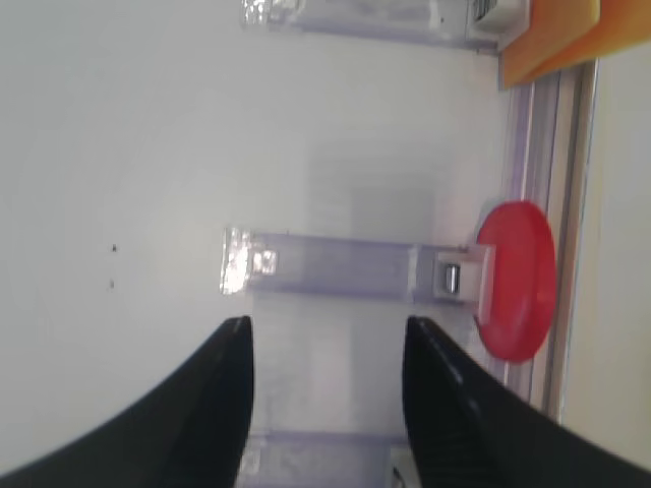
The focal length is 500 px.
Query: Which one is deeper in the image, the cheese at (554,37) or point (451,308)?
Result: point (451,308)
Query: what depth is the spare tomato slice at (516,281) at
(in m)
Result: 0.239
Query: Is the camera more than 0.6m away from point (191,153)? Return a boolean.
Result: false
